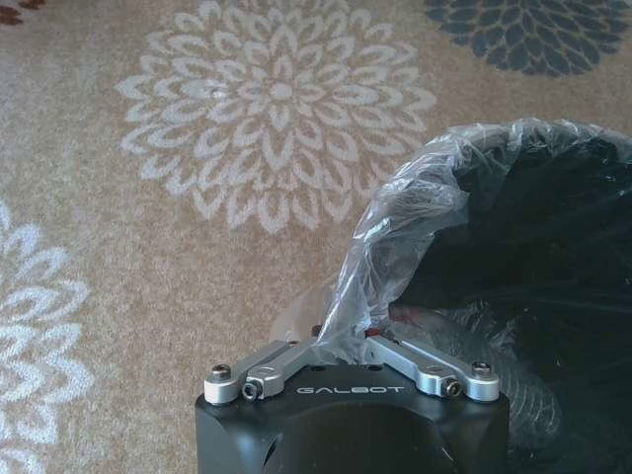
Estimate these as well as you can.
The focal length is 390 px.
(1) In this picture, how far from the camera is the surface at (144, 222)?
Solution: 48.3 centimetres
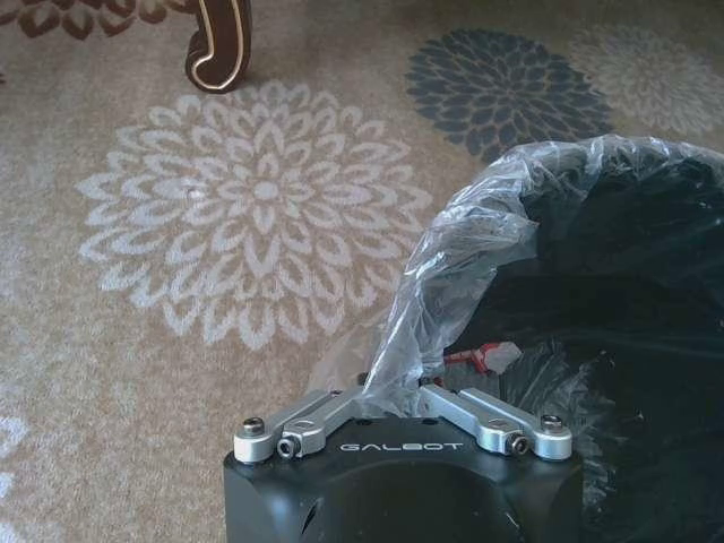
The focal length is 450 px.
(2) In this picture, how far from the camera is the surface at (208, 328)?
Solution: 49.9 centimetres
